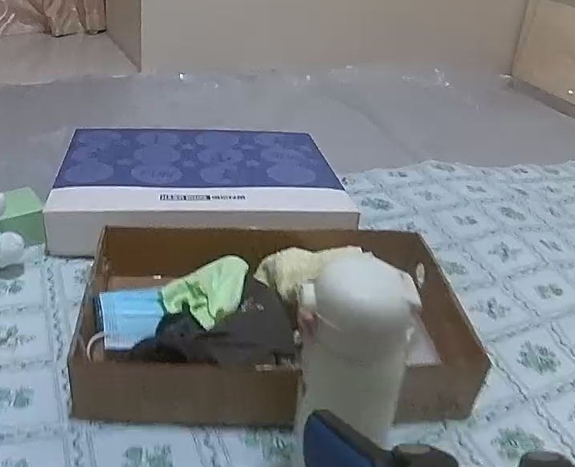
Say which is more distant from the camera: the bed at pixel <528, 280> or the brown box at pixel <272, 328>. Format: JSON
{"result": "bed"}

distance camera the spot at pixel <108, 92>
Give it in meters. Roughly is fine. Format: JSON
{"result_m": 1.19}

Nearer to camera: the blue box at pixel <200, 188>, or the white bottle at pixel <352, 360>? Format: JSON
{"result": "white bottle"}

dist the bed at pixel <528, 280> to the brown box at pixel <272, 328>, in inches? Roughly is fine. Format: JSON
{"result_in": 15}

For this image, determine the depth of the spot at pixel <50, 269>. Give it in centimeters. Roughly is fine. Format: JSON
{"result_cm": 62}

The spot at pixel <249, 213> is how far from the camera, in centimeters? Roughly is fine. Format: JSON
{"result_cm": 66}

